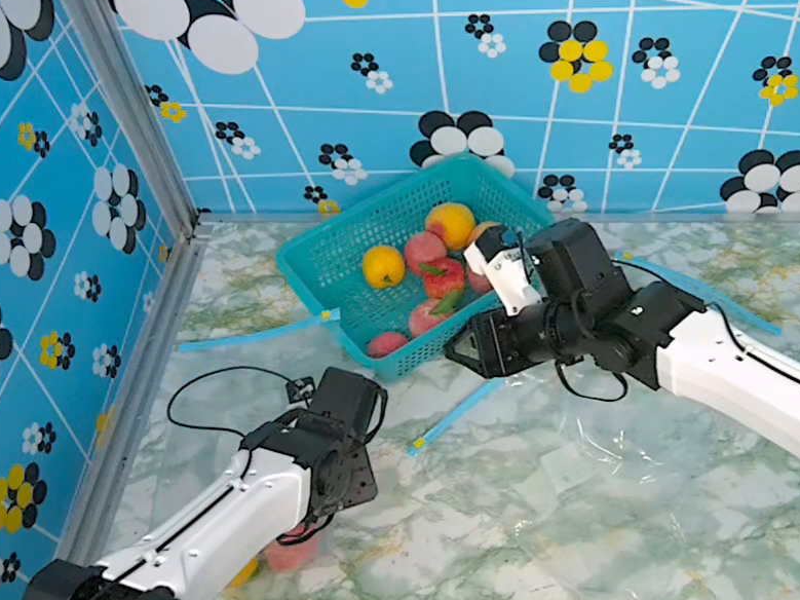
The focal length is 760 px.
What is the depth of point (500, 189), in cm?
114.4
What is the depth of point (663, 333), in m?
0.608
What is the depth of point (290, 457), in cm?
61.6
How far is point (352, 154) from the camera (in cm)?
118.2
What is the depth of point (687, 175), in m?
1.216
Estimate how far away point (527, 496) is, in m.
0.929
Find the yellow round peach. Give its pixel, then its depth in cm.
(384, 265), 110.2 cm
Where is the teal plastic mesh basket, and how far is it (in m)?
(329, 261), 1.104 m
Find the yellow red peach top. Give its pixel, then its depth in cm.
(450, 222), 114.2 cm
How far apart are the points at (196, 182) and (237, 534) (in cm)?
82.9
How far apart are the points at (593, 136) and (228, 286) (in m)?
0.600
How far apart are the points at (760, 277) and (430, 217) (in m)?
0.514
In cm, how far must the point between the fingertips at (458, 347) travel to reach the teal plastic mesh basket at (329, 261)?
35.7
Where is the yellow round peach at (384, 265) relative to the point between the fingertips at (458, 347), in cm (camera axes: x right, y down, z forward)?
-12.3, -9.8, 27.1
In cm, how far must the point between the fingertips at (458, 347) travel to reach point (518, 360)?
10.3
